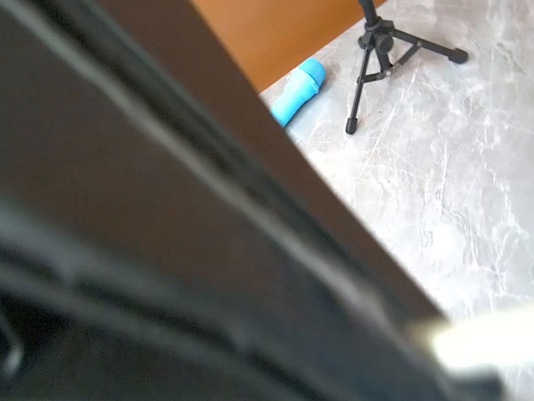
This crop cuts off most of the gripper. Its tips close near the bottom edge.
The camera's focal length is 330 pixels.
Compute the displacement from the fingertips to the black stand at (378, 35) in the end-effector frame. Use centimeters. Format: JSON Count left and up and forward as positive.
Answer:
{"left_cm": -11.9, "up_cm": 7.4, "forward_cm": 40.1}
